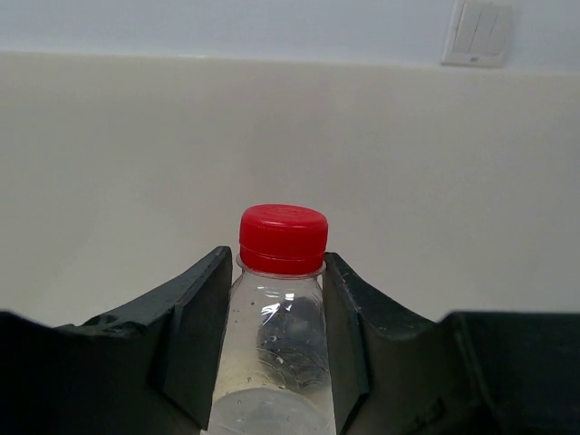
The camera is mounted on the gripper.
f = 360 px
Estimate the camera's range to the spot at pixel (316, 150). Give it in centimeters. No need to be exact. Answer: approx. 44 centimeters
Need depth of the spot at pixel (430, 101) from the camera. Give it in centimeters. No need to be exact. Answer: approx. 43 centimeters
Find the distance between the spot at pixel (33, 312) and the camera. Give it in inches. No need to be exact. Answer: approx. 19 inches
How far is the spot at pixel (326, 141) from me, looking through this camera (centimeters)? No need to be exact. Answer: approx. 43 centimeters
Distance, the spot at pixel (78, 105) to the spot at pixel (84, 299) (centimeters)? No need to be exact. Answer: approx. 26 centimeters
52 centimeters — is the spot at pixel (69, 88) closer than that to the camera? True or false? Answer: true
